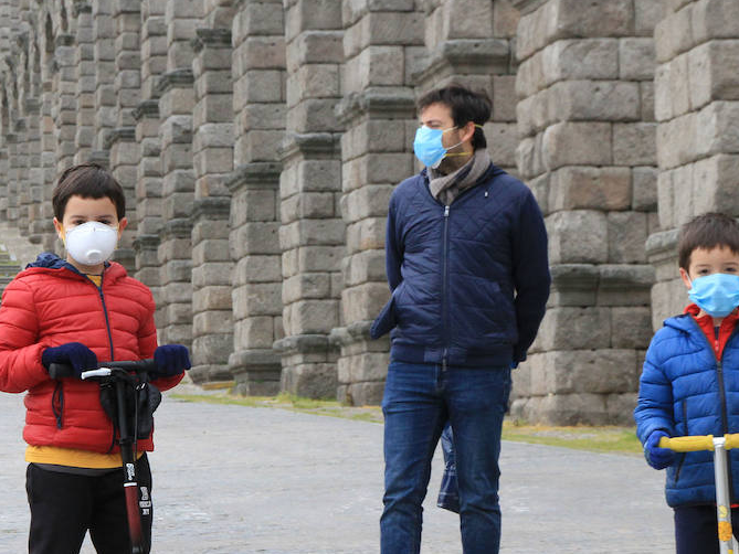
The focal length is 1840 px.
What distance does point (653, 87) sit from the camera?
16917mm

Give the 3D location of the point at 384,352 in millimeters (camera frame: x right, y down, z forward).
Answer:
(179, 879, 21318)

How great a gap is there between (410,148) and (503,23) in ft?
9.77

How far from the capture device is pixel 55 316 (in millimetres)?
4750

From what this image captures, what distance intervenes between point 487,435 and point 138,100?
32322mm

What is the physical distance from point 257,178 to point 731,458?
22.5m

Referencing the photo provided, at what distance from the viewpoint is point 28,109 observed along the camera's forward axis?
56.5 metres

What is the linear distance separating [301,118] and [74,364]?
1998cm

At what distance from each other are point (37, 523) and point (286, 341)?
19.8 metres

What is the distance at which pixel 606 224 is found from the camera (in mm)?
16765

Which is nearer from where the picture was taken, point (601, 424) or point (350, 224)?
point (601, 424)

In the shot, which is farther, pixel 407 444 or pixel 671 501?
pixel 407 444

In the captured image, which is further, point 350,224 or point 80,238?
point 350,224

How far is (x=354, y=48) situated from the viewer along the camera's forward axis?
879 inches

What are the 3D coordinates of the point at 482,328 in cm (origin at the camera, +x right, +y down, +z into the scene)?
(39, 18, 632)

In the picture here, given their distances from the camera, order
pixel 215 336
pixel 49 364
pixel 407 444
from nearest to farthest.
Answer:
pixel 49 364
pixel 407 444
pixel 215 336

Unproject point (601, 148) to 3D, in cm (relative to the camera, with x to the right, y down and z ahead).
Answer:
(210, -116, 1670)

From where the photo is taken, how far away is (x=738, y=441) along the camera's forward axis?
447 cm

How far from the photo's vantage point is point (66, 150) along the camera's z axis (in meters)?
46.6

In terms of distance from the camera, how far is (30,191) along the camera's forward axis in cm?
5593

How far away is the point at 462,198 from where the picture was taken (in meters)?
6.43

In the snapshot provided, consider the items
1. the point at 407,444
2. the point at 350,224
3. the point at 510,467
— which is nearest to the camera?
the point at 407,444

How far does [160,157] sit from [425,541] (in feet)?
84.9
